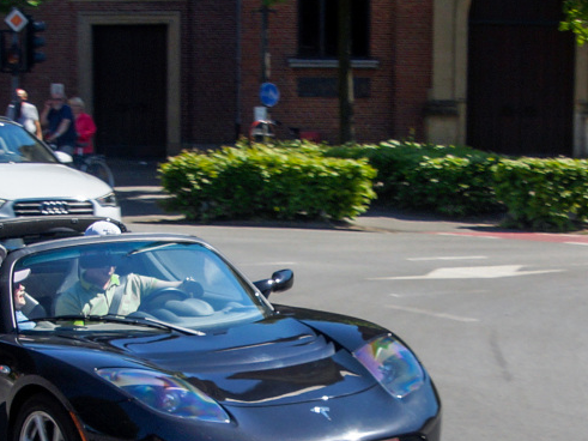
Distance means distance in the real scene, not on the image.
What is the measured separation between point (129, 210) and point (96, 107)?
11.0 meters

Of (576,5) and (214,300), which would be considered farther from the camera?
(576,5)

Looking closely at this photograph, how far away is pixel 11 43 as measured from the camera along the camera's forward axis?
23.8 meters

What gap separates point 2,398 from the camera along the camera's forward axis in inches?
238

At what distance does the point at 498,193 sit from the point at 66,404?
56.2ft

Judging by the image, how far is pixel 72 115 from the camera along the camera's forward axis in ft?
82.0

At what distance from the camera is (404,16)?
3276 cm

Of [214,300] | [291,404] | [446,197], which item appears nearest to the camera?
[291,404]

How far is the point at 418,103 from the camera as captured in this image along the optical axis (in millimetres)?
32765

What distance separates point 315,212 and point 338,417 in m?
16.6

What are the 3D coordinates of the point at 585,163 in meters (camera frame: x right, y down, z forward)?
(4.40, -0.86, 21.90)

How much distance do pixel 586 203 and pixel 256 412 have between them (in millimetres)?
17278

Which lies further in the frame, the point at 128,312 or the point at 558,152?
the point at 558,152

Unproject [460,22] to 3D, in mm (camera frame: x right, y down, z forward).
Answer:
(3749, -4465, 32642)

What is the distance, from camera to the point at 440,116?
106ft

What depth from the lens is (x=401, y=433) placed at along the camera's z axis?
5727 mm

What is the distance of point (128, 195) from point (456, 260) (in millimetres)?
10789

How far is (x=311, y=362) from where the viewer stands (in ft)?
19.7

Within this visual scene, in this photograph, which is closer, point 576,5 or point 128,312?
point 128,312

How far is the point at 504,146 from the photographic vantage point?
33.4 m

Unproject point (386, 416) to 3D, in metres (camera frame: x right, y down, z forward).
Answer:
(0.37, 0.79, 5.74)

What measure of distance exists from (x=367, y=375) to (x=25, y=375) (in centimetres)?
142

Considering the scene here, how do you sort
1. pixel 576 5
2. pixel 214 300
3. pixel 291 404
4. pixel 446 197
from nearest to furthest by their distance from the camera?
pixel 291 404 → pixel 214 300 → pixel 446 197 → pixel 576 5
